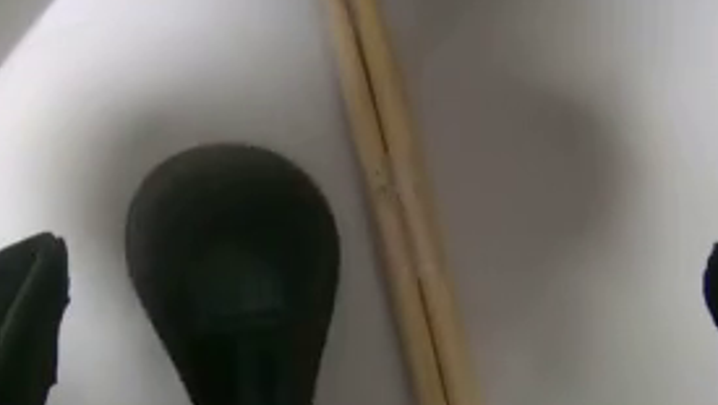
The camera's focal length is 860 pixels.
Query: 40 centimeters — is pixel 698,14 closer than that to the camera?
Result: Yes.
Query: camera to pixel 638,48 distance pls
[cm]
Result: 21.7
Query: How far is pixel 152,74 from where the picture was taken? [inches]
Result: 7.7
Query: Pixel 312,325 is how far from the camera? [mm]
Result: 182
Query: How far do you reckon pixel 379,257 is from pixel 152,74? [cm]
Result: 6.7
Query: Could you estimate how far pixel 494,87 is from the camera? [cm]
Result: 21.0
